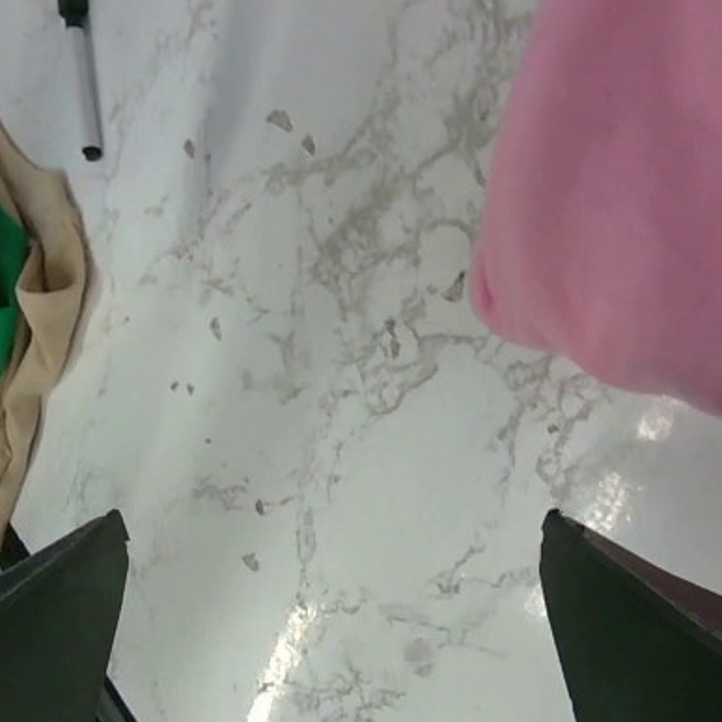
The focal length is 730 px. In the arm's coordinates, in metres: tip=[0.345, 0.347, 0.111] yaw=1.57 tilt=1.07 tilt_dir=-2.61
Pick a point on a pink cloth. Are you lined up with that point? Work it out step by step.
Pink cloth: at (711, 226)
Spot straight below the gripper: (551, 499)
Offset right in the image ≈ 0.057 m
Offset up in the image ≈ 0.063 m
Image right, in the arm's axes = (cos(yaw), sin(yaw)) = (cos(1.57), sin(1.57)) = (0.001, 1.000)
Image up, in the arm's axes = (-sin(yaw), cos(yaw)) = (-1.000, 0.001)
Move = offset right × image right + offset up × image up = 0.057 × (0.001, 1.000) + 0.063 × (-1.000, 0.001) = (-0.063, 0.057) m
Target = tip + move = (0.345, 0.347) + (-0.063, 0.057) = (0.282, 0.404) m
Distance to move = √((-0.063)² + 0.057²) = 0.085 m
Lined up (within 0.02 m)? 0.085 ≥ 0.02, so no
